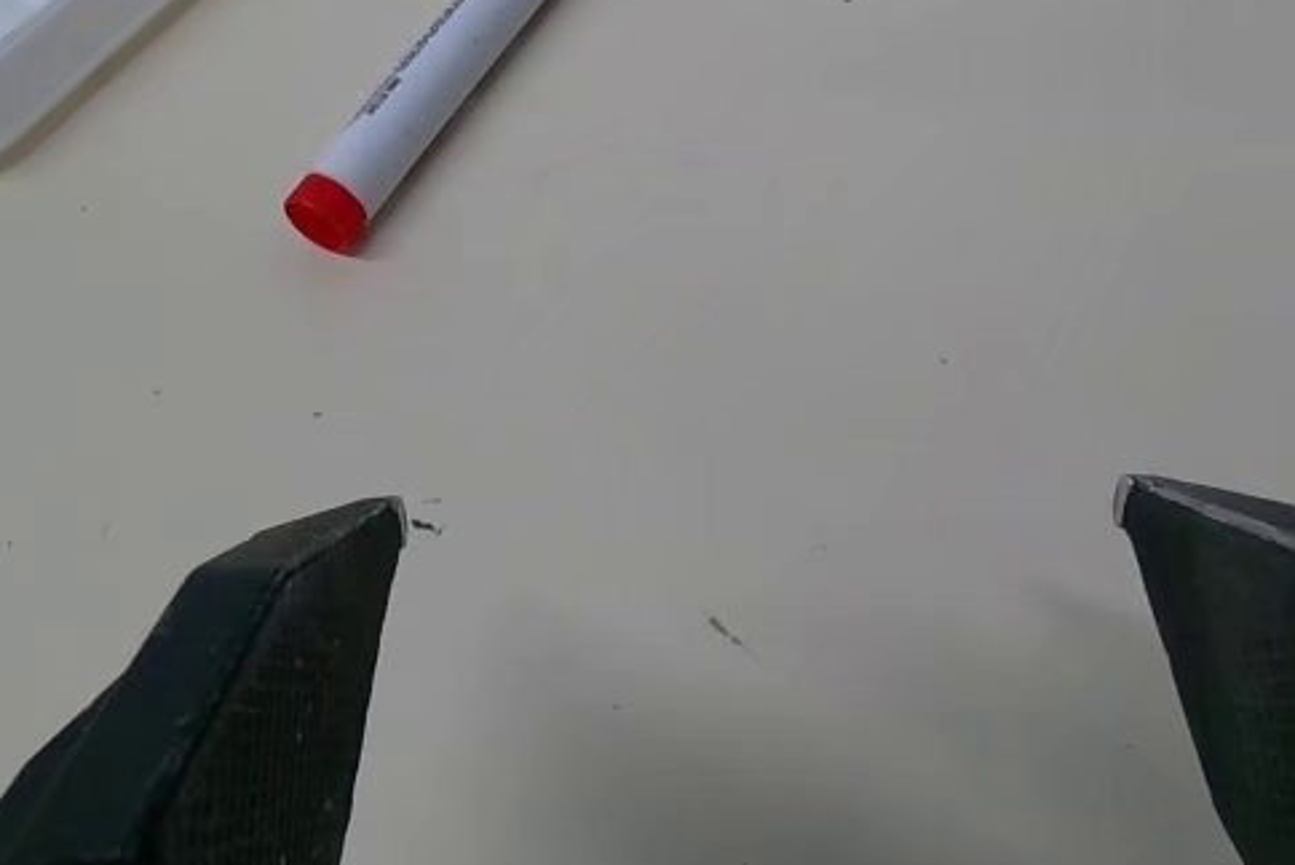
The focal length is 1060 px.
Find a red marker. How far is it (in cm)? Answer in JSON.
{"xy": [464, 36], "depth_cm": 19.8}
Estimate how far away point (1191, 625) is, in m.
0.090
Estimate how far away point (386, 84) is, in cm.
19.0
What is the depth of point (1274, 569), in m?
0.078
